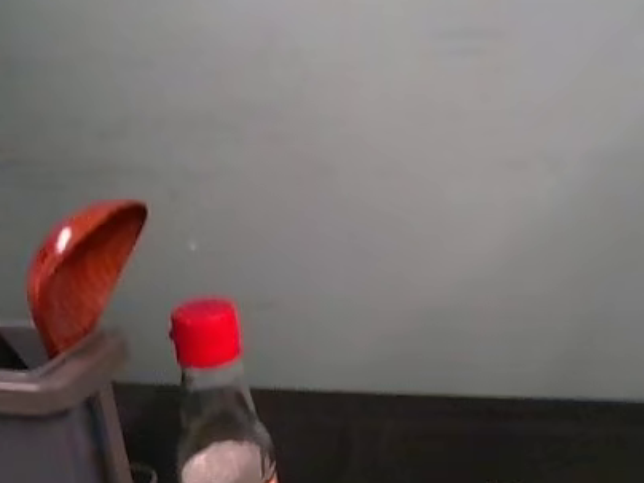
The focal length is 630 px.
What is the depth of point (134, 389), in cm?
55.2
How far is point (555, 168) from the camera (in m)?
0.735
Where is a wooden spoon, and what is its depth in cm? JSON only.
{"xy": [82, 259], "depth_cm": 26.7}
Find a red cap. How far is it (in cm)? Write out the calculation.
Pixel: (204, 324)
Edge pixels: (205, 298), (205, 367)
Size in the image = 367 − 298 = 69 px
True size ≈ 3.3 cm
Distance from the camera = focal length × true size ÷ size in the image = 630 × 3.3 ÷ 69 = 30.1 cm
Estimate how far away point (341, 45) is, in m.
0.727
